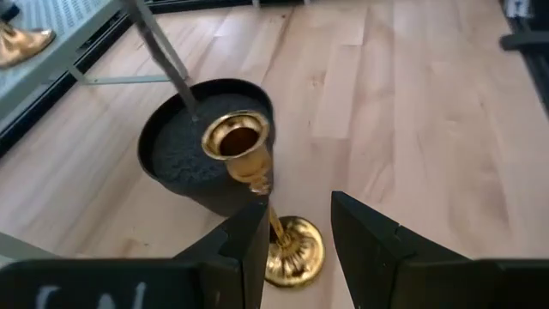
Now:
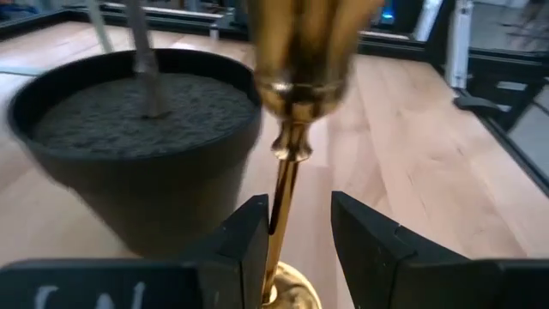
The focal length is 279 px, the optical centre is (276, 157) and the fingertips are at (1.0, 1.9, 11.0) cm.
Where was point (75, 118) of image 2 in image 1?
[168, 146]
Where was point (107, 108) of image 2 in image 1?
[183, 135]
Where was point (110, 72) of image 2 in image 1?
[180, 104]
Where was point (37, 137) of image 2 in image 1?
[154, 165]
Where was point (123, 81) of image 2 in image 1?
[187, 109]
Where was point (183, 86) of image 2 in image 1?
[224, 106]
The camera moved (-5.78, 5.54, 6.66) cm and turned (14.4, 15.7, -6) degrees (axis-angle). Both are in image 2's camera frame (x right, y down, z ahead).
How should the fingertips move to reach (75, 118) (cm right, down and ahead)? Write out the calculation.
Match in image 1: (168, 146)
Lens distortion: small
Without the rotation = (168, 146) rotated by (-14.4, -15.7, 6) degrees = (62, 203)
Parallax in y = 203 - 118 = 85 px
Pixels from centre = 203 - 157 = 46 px
Depth = (focal length * move down - pixels from centre * move ahead) / parallax = (279 * 5.54 - 46 * 6.66) / 85 = (1545.66 - 306.36) / 85 = 1239.3 / 85 = 14.6 cm
Right of the camera: about -10.7 cm
Down from the camera: about -2.0 cm
From the fingertips = (right, down, depth) - fingertips = (-10.7, -2.0, 14.6) - (1.0, 1.9, 11.0) = (-11.7, -3.9, 3.6) cm
Is that point where the fingertips would close? no
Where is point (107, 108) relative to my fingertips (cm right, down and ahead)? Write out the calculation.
Match in image 1: (183, 135)
Lens distortion: small
Without the rotation = (183, 135) rotated by (-14.4, -15.7, 6) degrees = (85, 192)
Parallax in y = 192 - 108 = 84 px
Pixels from centre = 192 - 157 = 35 px
Depth = (focal length * move down - pixels from centre * move ahead) / parallax = (279 * 5.54 - 35 * 6.66) / 84 = (1545.66 - 233.1) / 84 = 1312.56 / 84 = 15.6 cm
Right of the camera = (x - centre x) * depth / focal length = (107 - 276) * 15.6 / 279 = -9.4 cm
Down from the camera = (y - centre y) * depth / focal length = (108 - 157) * 15.6 / 279 = -2.7 cm
From the fingertips = (right, down, depth) - fingertips = (-9.4, -2.7, 15.6) - (1.0, 1.9, 11.0) = (-10.4, -4.6, 4.6) cm
Is that point where the fingertips would close? no
